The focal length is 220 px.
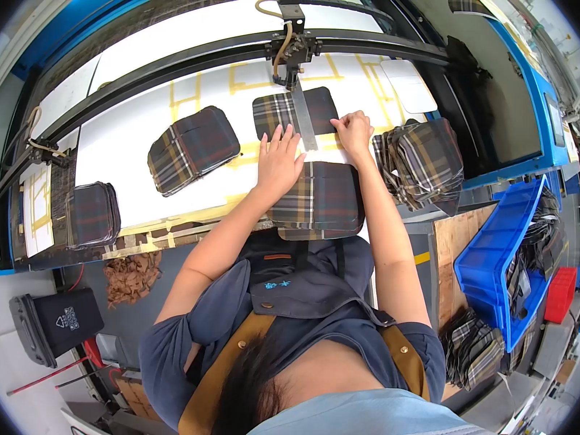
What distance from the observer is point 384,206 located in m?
0.400

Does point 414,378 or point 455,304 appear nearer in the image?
point 414,378

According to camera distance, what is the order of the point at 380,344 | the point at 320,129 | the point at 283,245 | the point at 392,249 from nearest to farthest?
1. the point at 380,344
2. the point at 392,249
3. the point at 320,129
4. the point at 283,245

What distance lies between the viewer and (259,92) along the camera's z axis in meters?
0.486

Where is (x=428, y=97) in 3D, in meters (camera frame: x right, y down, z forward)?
(0.416, -0.358, 0.500)

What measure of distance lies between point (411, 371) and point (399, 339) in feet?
0.184

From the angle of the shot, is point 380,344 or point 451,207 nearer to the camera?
point 380,344

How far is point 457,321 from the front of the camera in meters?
0.466

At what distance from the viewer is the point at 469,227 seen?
0.532 m

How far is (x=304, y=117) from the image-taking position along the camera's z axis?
48.6 cm

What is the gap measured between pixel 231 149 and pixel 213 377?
0.417 m

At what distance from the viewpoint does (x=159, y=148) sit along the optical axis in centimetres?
42.1

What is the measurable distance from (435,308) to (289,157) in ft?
1.981

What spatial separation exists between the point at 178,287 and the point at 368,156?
16.86 inches

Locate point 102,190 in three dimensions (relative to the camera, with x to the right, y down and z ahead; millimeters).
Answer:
(-442, -62, 383)

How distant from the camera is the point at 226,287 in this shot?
0.277 m

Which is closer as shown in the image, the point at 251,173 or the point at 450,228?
the point at 251,173

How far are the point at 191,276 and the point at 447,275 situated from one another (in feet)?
2.164

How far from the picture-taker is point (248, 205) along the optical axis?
1.367 ft

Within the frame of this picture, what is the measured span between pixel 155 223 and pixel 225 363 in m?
0.387

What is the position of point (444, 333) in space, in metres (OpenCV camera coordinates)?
(0.465, 0.349, 0.483)

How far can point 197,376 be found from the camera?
0.526 ft

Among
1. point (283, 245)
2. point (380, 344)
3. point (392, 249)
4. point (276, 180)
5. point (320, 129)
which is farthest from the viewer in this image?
point (283, 245)
